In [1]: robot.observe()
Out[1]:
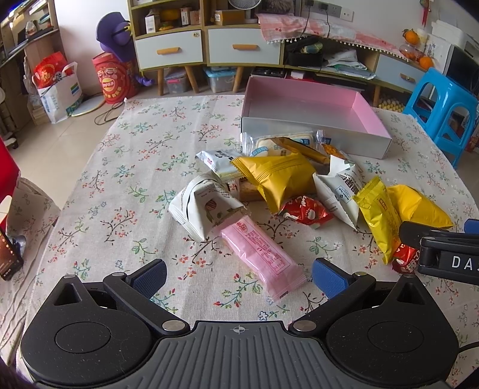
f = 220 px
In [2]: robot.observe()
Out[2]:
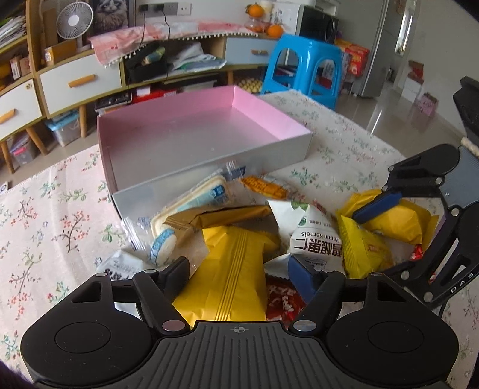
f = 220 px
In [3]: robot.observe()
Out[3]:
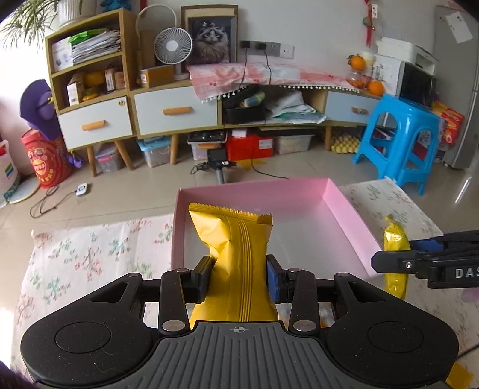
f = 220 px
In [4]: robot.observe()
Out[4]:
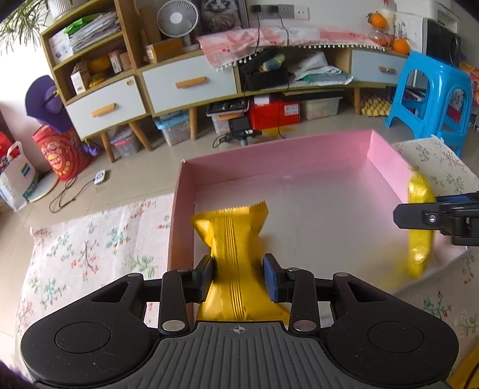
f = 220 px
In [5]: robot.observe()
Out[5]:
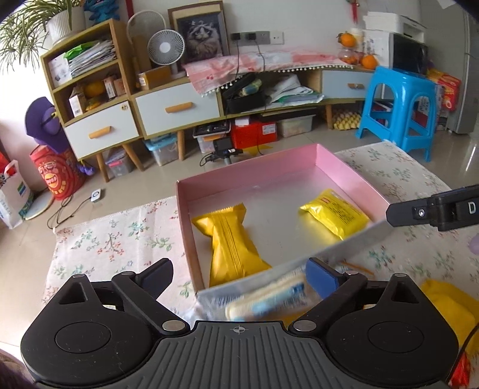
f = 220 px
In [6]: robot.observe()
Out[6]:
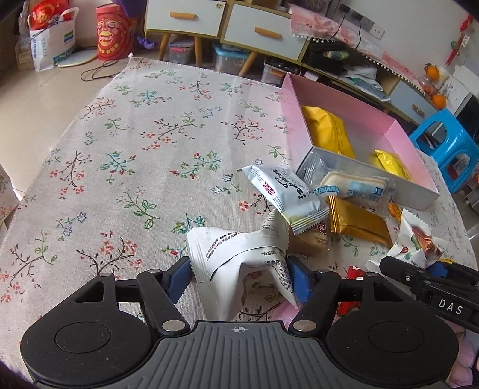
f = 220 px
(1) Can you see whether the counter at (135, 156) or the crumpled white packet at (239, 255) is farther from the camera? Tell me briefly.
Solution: the counter
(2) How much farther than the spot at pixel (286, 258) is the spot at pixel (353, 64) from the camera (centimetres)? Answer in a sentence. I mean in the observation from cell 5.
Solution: The gap is 78.9 cm.
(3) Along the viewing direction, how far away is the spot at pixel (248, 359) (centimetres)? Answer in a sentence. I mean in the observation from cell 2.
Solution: I'd estimate 4.7 cm.
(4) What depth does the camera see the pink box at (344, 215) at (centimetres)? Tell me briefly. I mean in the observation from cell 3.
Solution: Looks like 31.8 cm.
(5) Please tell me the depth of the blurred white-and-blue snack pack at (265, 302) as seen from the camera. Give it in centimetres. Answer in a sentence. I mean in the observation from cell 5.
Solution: I'd estimate 19.0 cm.
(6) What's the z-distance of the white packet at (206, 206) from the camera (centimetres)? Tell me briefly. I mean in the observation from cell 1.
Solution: Around 23.1 cm.
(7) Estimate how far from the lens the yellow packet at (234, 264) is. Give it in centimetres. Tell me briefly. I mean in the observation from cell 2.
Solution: Estimated at 13.6 cm.
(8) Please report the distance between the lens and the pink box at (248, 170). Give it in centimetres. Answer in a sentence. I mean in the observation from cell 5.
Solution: It's about 36.0 cm away.
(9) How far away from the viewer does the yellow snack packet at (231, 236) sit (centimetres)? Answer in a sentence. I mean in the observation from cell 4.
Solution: I'd estimate 15.5 cm.
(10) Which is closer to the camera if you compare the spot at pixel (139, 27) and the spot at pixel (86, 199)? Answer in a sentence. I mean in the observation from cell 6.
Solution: The spot at pixel (86, 199) is nearer.
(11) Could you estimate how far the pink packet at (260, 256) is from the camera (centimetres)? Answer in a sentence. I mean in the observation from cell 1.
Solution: I'd estimate 20.4 cm.
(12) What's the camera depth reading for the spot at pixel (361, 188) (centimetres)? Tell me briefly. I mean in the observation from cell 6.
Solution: Close to 21.1 cm.
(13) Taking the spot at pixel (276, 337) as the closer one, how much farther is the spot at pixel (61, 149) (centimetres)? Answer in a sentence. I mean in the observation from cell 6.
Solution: It's 13.0 cm farther away.
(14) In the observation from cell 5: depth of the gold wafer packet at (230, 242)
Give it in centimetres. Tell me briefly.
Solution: Roughly 23.4 cm.
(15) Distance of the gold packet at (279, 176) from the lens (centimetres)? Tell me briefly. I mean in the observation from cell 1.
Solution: Roughly 22.6 cm from the viewpoint.
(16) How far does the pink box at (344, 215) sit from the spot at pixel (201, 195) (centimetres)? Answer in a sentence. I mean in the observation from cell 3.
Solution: My estimate is 22.1 cm.
